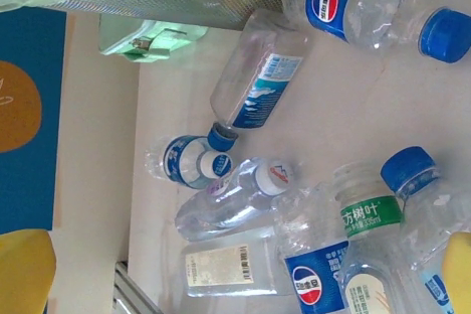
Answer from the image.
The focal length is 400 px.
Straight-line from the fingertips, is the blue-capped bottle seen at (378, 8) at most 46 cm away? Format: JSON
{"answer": true}

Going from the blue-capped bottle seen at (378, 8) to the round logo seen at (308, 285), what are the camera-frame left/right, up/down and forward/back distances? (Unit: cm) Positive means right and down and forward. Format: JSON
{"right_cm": -4.0, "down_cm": 19.0, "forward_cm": 2.8}

